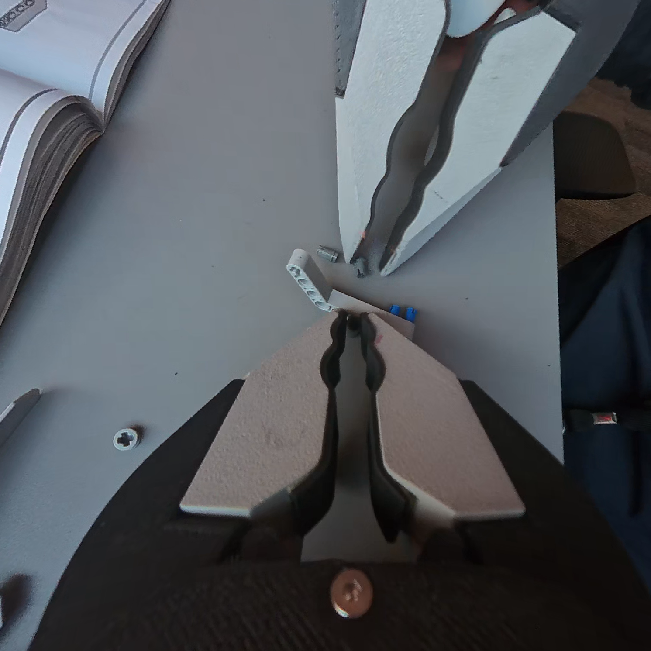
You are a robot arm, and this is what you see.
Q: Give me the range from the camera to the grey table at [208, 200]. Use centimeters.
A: About 16.8 centimeters.
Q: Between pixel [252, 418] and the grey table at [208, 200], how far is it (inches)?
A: About 4.7 inches.
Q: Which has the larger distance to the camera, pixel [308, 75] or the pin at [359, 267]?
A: Pixel [308, 75].
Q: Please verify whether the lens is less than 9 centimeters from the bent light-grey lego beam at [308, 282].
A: No.
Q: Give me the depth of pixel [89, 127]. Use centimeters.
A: About 16.0 centimeters.
